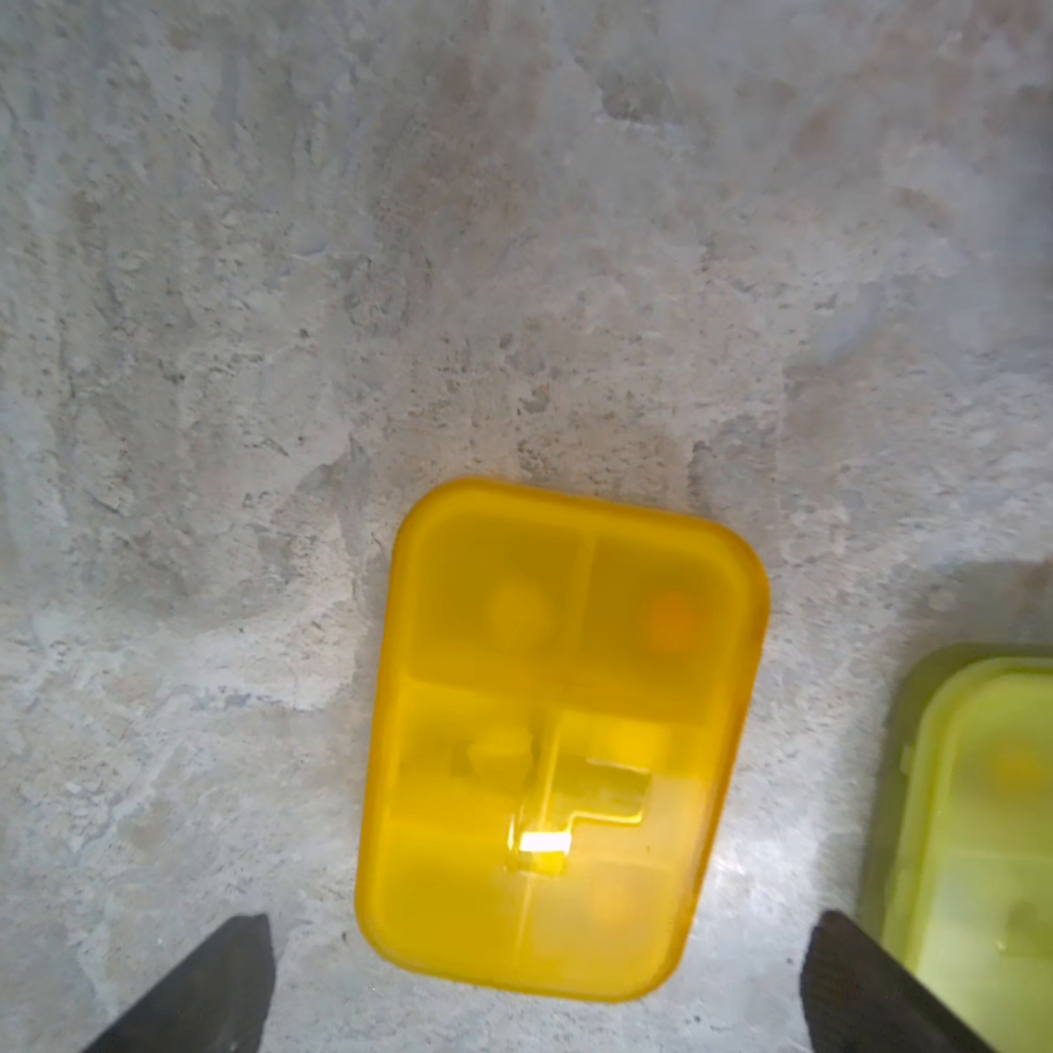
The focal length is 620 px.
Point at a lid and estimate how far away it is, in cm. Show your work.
Position in the image: (573, 614)
Edges: (510, 988), (595, 500)
Apparent size = √((595 - 510)² + (988 - 500)²) = 495 px
Actual size ≈ 9.4 cm
Distance from the camera = focal length · actual size / apparent size = 620 · 9.4 / 495 = 11.8 cm
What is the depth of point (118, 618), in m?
0.131
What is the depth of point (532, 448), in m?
0.123
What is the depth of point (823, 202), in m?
0.113
